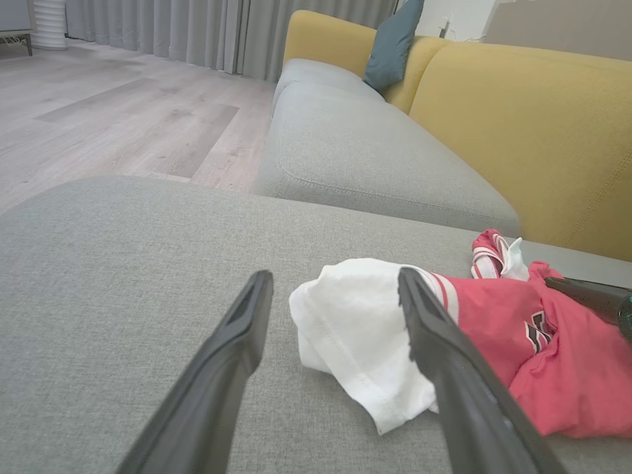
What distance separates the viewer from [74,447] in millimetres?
145

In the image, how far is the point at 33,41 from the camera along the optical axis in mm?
2411

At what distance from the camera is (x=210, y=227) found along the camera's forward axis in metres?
0.32

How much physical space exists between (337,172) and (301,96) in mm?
627

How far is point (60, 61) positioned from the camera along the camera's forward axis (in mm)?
2263

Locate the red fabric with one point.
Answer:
(569,369)

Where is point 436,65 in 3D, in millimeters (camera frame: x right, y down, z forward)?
(506, -718, 1335)

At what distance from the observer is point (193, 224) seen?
318 mm

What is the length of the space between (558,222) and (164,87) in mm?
2426

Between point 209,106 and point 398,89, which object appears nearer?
point 398,89

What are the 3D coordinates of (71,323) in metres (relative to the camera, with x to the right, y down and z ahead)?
(-0.151, 0.054, 0.200)

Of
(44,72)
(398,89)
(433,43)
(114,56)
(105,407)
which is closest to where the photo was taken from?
(105,407)

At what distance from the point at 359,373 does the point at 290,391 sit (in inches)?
1.64

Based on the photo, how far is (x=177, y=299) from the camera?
0.23 meters

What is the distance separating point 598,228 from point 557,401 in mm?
588

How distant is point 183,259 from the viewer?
0.27 m

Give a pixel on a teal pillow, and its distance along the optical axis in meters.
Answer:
(392, 42), 1.684 meters

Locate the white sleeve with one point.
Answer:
(359, 328)

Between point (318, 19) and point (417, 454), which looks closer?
point (417, 454)

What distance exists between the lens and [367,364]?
18.2 centimetres
